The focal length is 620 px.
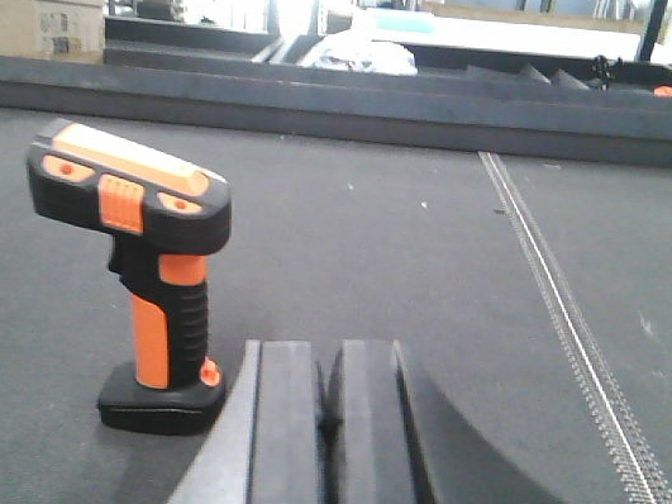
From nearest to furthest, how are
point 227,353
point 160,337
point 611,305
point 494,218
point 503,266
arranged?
1. point 160,337
2. point 227,353
3. point 611,305
4. point 503,266
5. point 494,218

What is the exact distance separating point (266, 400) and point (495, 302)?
0.494 meters

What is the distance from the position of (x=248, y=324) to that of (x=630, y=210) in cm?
51.2

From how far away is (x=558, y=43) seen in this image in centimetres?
211.8

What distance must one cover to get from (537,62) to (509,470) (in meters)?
2.015

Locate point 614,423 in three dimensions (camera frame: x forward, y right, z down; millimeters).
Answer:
(443, 190, 117)

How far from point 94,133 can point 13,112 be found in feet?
2.313

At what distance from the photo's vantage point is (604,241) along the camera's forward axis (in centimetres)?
69.2

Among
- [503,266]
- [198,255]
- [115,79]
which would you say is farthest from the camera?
[115,79]

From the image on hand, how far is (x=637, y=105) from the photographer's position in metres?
1.109

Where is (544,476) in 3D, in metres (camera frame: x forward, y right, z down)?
(0.395, 0.126, 0.136)

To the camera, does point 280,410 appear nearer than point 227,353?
Yes

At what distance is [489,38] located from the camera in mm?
2139

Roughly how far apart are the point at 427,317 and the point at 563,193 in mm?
369

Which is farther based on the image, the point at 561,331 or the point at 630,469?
the point at 561,331

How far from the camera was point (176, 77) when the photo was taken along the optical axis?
0.904m

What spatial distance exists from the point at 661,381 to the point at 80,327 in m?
0.445

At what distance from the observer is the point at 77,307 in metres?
0.512

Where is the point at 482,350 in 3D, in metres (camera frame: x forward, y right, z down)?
(0.504, 0.115, 0.077)

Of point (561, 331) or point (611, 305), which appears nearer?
point (561, 331)

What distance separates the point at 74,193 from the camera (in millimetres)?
314

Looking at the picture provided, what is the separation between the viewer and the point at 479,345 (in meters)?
0.509

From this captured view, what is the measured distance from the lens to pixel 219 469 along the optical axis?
8.4 cm
